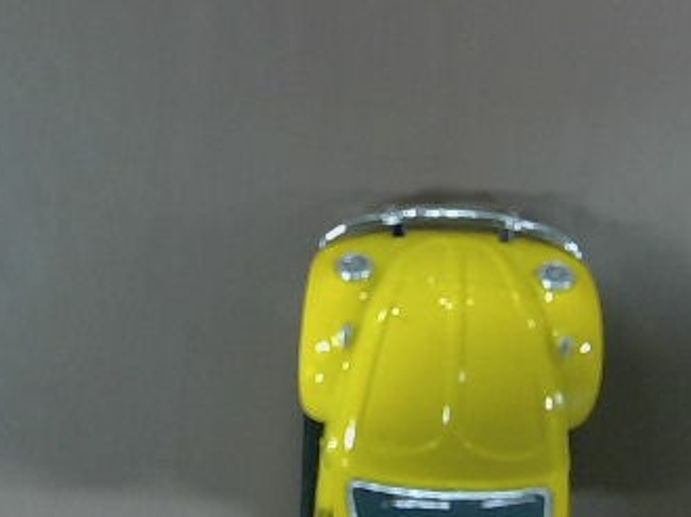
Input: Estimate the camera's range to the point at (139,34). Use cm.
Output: 15.9 cm
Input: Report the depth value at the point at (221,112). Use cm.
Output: 16.1 cm
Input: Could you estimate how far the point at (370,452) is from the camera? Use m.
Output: 0.135 m
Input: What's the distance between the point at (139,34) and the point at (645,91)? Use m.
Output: 0.084 m
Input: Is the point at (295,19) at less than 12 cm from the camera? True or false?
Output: false
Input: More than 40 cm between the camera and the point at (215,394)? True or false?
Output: false
